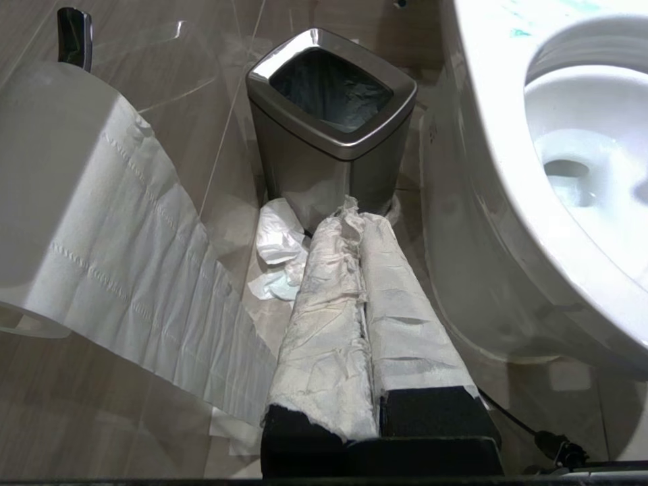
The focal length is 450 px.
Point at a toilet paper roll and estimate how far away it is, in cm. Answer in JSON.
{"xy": [59, 233], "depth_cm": 15.8}
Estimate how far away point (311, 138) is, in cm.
60.3
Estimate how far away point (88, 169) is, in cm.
17.1
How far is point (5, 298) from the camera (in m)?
0.140
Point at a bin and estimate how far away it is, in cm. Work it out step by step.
Pixel: (333, 96)
Edges: (258, 141), (412, 110)
Size in the image = √((412 − 258)² + (141 − 110)²) = 157 px
Physical size ≈ 23.9 cm
Depth = focal length × physical size ÷ size in the image = 450 × 23.9 ÷ 157 = 68.5 cm
